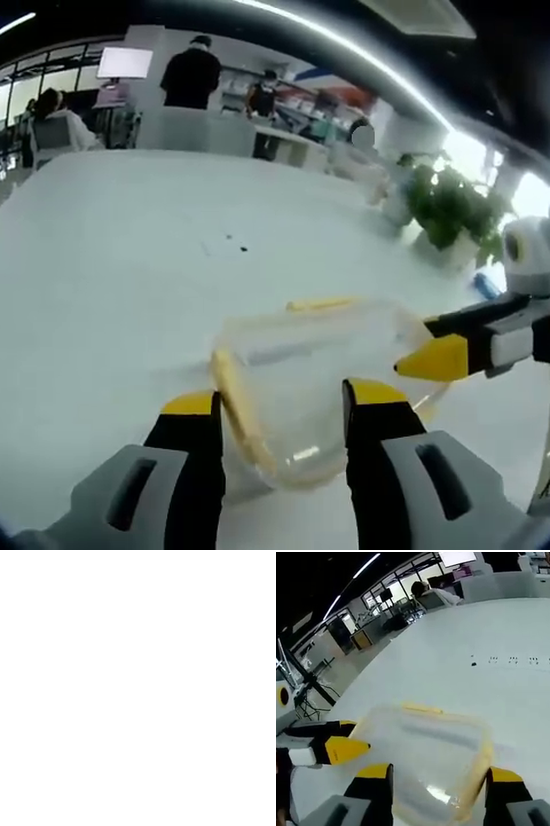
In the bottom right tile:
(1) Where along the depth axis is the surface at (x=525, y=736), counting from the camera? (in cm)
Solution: 14.1 centimeters.
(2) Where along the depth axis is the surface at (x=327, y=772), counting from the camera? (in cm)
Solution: 28.0 centimeters.
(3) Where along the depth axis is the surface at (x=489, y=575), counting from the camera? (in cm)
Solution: 55.2 centimeters.
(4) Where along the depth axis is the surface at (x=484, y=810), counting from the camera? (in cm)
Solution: 10.3 centimeters.
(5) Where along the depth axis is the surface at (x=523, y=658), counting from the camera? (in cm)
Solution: 23.3 centimeters.
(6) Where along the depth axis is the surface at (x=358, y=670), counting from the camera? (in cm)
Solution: 332.7 centimeters.
